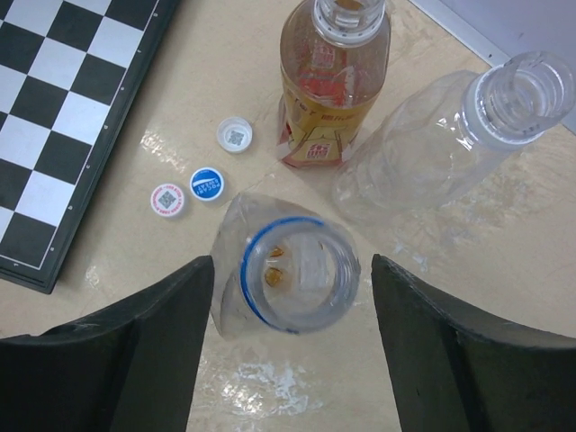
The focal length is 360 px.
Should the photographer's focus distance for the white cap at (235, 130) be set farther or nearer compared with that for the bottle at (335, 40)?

farther

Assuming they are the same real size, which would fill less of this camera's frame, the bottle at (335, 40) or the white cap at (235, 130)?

the white cap

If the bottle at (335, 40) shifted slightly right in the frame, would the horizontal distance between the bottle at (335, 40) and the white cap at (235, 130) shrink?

no

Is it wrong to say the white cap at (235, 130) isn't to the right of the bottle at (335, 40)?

no

